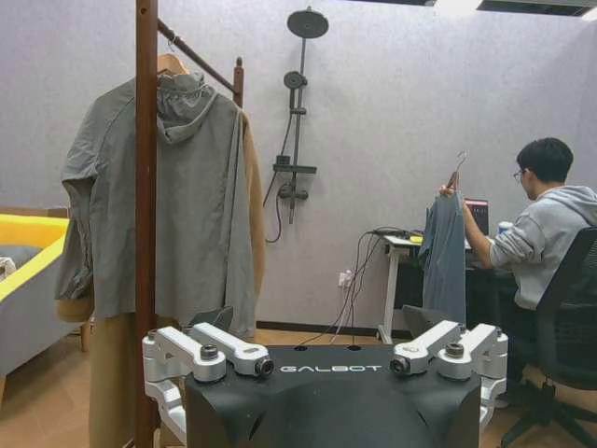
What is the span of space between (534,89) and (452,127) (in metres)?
0.568

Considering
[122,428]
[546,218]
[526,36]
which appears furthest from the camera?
[526,36]

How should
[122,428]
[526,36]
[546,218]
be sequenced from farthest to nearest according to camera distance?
[526,36]
[546,218]
[122,428]

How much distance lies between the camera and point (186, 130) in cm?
94.4

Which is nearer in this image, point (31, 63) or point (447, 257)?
point (447, 257)

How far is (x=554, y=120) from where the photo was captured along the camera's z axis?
7.786 feet

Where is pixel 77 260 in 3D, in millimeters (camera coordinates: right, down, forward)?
(-657, 93, 1075)

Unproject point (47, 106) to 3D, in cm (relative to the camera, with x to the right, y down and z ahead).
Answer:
(-171.2, -82.7, 245.3)

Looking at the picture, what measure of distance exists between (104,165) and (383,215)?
183.3cm

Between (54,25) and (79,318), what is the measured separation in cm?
229.4

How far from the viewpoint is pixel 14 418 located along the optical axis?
1.509m

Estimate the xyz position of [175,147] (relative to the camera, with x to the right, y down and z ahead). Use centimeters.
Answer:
(-33.2, -21.9, 97.5)

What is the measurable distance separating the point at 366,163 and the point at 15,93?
239.9 centimetres

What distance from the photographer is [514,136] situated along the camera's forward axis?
2391 millimetres

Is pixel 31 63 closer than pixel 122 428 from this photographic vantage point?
No

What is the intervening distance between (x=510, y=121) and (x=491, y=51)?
1.521 feet

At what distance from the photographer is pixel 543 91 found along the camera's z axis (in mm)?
2353

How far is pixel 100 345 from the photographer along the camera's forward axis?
3.544ft

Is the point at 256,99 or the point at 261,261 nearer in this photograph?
the point at 261,261

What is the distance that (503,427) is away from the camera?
5.524 feet

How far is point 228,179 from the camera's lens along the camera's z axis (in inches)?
37.97

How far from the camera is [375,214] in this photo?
246.9 centimetres

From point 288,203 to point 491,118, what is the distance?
143.8 cm
